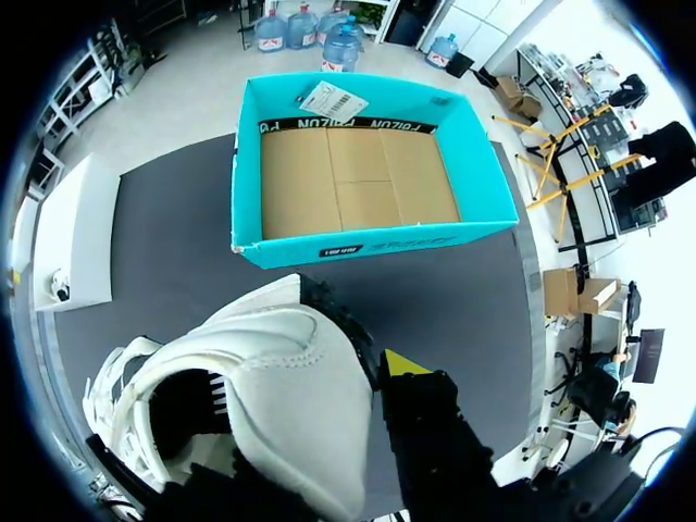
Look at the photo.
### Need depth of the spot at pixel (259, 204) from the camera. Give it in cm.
34.0 cm.

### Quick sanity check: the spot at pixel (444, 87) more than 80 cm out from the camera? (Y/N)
Y.

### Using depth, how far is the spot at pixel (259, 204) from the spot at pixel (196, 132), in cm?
146.9 cm.

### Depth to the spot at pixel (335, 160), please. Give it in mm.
404 mm.

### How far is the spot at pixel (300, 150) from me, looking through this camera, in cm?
38.9 cm.

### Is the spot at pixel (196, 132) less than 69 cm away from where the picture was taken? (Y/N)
N.

